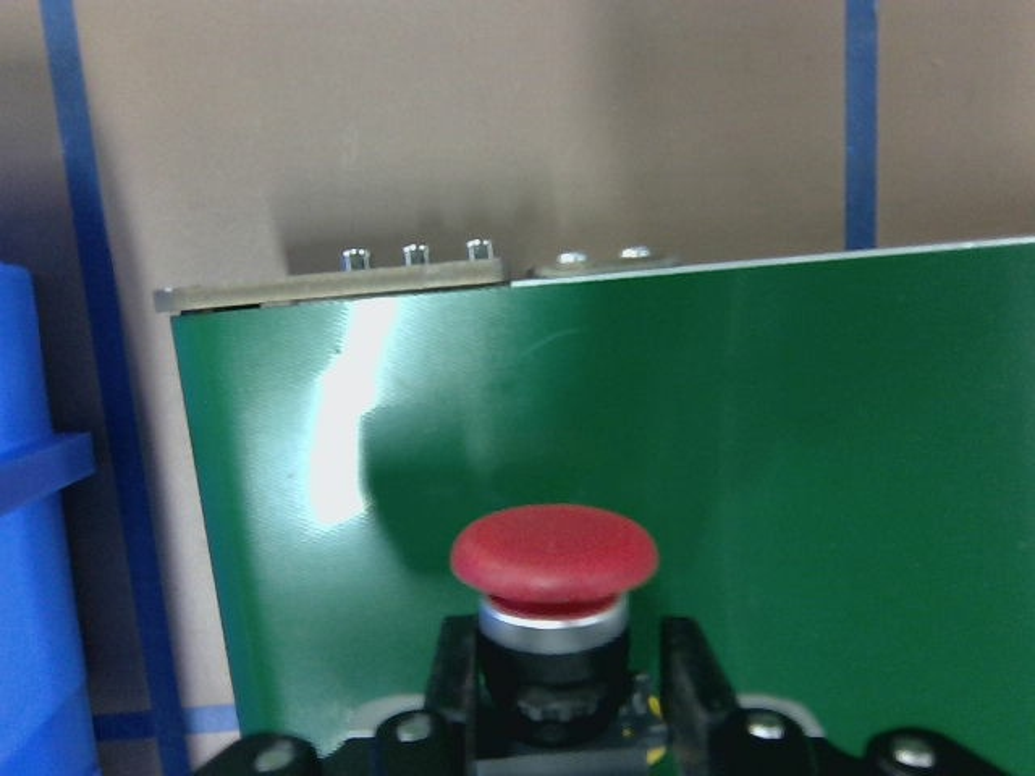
the red button aperture needed: 4.1 centimetres
estimated depth of the red button: 14.3 centimetres
